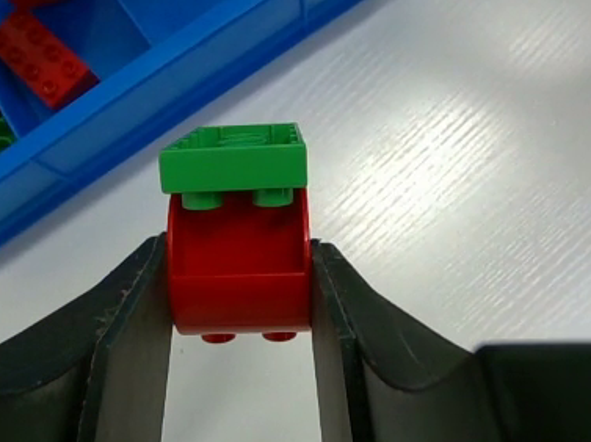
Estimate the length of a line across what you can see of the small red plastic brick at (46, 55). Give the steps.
Real span ~ 3.1 cm
Edge pixels: (23, 79), (61, 41)
Apparent span = sqrt((61 - 23)**2 + (79 - 41)**2) = 54 px
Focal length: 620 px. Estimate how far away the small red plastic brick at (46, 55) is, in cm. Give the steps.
Distance = focal length * real span / apparent span = 620 * 3.1 / 54 = 35.6 cm
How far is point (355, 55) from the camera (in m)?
0.37
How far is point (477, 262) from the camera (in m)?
0.34
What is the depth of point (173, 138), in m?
0.36
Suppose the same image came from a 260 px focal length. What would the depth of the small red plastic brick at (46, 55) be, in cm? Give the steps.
Distance = focal length * real span / apparent span = 260 * 3.1 / 54 = 14.9 cm
